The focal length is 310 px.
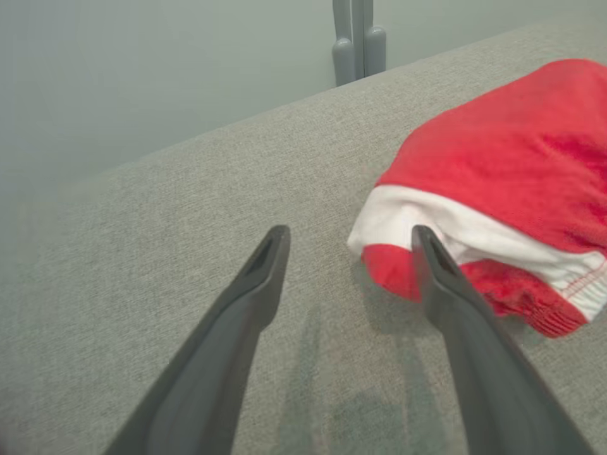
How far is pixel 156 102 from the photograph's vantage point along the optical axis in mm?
532

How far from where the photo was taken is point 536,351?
0.476ft

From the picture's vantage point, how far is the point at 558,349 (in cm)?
14.4

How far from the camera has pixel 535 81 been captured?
126mm

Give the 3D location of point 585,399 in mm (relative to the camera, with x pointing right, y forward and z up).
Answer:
(136, 132, -84)

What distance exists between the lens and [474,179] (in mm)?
114

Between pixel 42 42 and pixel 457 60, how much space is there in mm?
520

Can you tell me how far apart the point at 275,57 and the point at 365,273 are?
0.48 meters

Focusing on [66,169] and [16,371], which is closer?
[16,371]

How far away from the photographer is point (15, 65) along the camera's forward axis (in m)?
0.43

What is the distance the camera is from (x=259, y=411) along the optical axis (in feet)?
0.52

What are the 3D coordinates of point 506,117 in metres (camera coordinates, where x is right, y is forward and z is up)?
(0.085, 0.118, 0.046)

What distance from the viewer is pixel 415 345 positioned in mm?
159

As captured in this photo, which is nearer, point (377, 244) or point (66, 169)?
point (377, 244)

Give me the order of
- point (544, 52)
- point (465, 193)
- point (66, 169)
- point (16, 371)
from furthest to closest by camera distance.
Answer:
point (66, 169), point (544, 52), point (16, 371), point (465, 193)

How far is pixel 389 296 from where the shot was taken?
17.4 centimetres

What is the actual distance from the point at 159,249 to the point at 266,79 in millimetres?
443

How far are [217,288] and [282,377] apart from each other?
67 millimetres

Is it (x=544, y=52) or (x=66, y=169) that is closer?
(x=544, y=52)

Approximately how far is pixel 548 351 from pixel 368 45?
0.60 m

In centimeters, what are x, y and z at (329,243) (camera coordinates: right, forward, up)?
(1.7, 19.8, -1.0)

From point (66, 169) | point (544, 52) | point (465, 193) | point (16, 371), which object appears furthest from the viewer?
point (66, 169)

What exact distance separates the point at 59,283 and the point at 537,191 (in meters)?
0.28
